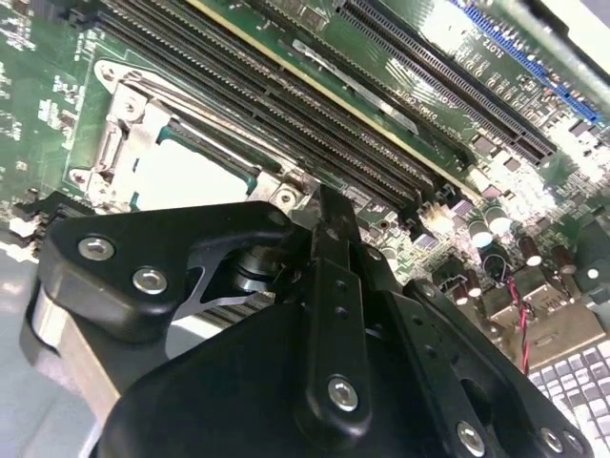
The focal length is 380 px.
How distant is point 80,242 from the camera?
0.230ft

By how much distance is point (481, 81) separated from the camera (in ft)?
0.420

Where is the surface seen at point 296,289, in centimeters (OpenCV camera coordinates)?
(-0.2, 1.7, 10.0)

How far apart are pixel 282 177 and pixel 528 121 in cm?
9.4

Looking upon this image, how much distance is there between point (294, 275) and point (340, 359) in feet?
0.147

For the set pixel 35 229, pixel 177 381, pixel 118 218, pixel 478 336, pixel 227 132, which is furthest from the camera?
pixel 35 229

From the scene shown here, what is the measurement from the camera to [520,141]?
13.0 cm

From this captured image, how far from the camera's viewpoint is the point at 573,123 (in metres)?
0.134

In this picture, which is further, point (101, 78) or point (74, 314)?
point (101, 78)

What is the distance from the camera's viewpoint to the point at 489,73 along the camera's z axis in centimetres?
12.6

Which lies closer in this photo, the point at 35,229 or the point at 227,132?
the point at 227,132

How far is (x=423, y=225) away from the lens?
0.490 ft

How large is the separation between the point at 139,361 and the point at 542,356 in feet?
0.558

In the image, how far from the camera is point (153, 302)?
0.067 meters

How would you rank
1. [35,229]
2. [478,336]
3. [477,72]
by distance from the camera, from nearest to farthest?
[478,336] < [477,72] < [35,229]

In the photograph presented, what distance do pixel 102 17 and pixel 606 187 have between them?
0.196 meters

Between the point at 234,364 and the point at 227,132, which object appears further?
the point at 227,132

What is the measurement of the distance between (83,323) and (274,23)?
0.103 m

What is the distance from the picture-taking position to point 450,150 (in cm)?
13.9

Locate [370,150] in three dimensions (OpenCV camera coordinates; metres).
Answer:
(0.026, -0.030, 0.147)

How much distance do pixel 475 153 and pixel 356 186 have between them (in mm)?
47

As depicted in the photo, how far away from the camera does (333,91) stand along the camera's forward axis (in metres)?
0.129

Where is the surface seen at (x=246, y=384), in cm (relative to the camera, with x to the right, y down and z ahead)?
(-1.0, 2.7, 6.5)
